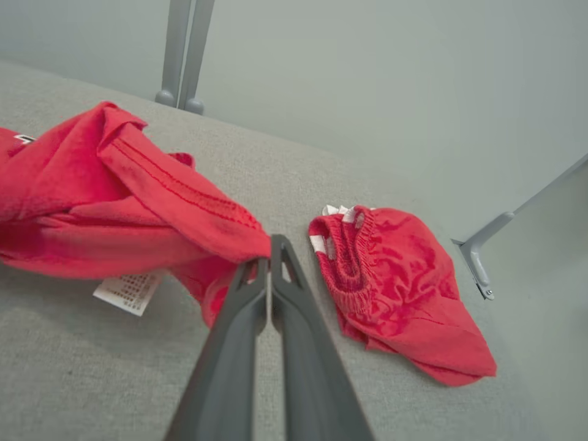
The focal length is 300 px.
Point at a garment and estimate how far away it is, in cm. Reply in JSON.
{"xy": [388, 268], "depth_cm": 28.3}
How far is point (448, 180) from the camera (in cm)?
83.5
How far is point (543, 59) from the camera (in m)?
0.602
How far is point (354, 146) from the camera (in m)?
0.771
